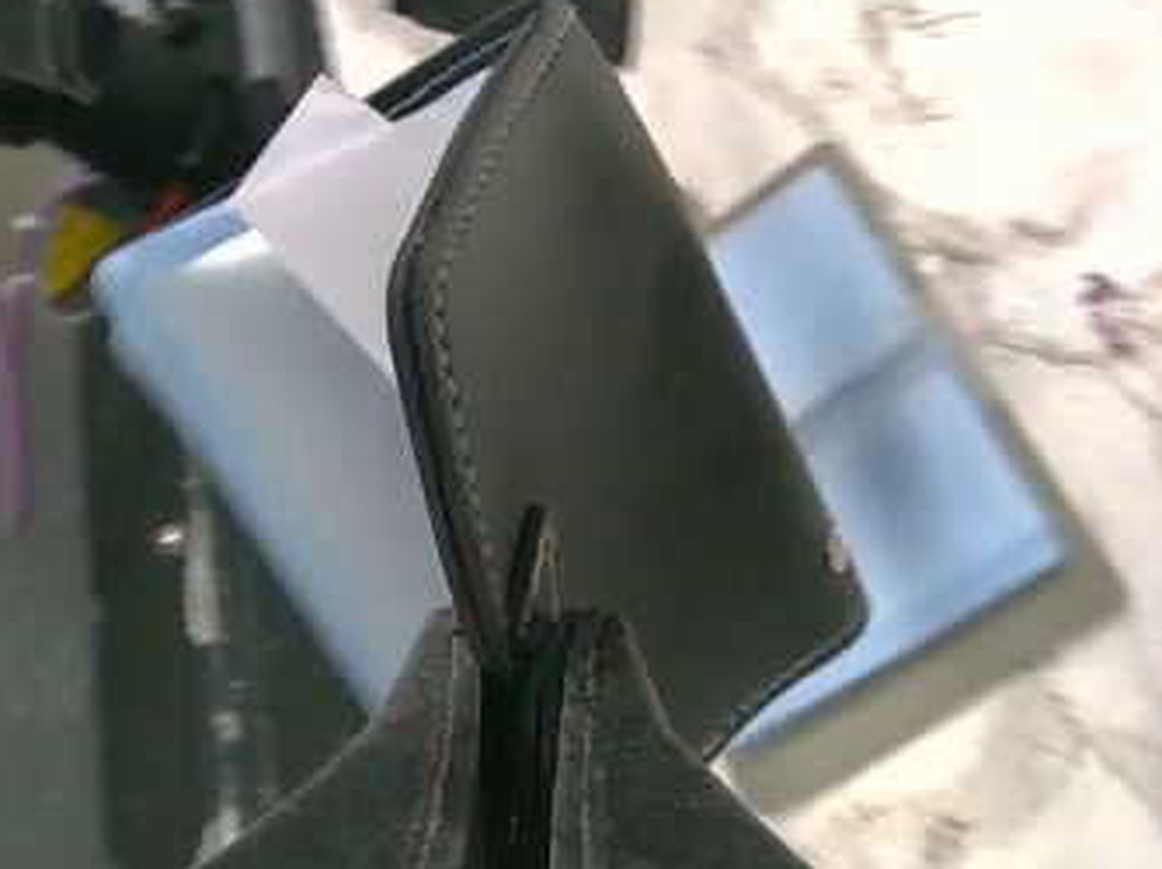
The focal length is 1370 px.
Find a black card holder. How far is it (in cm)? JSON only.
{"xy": [579, 384], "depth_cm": 16.0}
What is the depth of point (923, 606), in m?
0.32
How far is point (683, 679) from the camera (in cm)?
17.3
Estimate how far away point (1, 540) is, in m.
0.57
